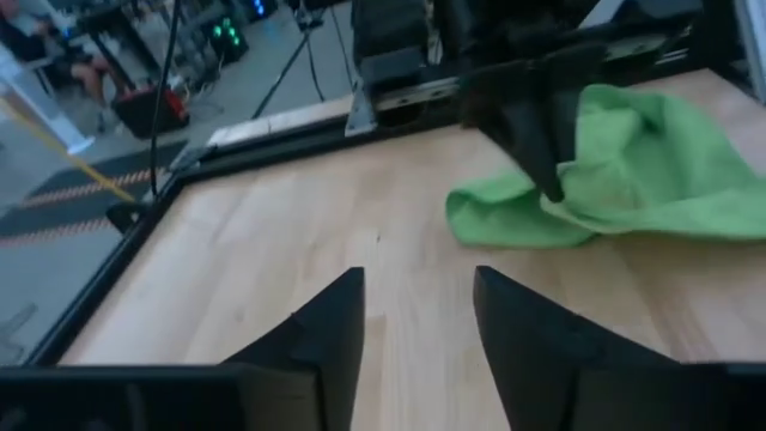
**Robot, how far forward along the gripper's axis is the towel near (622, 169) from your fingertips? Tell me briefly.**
Roughly 22.6 centimetres ahead of the tips.

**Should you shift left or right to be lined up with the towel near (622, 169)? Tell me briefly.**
Pretty sure it's right.

